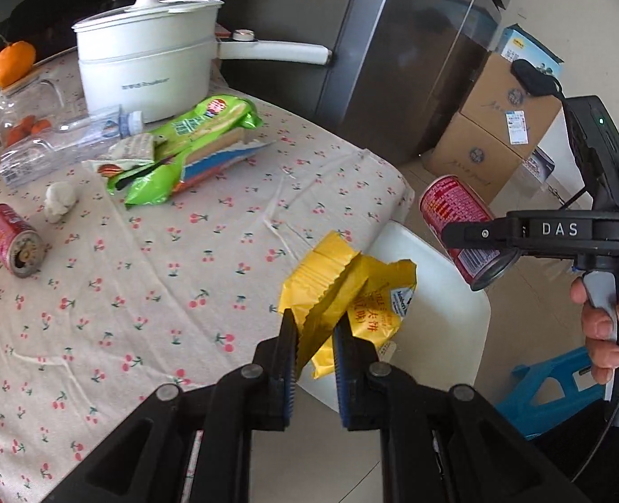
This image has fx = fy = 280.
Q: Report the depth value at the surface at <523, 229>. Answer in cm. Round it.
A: 11
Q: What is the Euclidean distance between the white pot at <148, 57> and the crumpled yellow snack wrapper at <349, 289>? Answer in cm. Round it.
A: 36
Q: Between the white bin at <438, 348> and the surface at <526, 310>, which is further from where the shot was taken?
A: surface at <526, 310>
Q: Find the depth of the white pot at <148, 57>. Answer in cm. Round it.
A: 23
